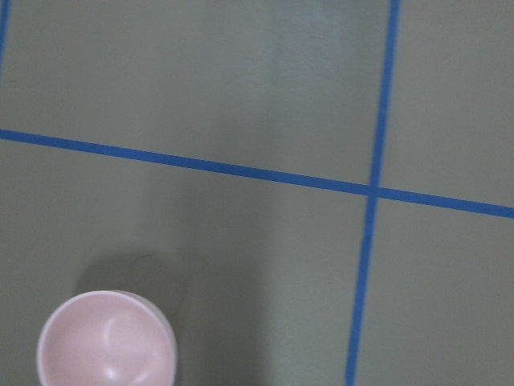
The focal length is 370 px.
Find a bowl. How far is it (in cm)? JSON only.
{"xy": [106, 338], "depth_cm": 35.7}
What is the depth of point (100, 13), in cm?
38.0
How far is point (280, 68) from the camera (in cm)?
36.6
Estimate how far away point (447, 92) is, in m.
0.355
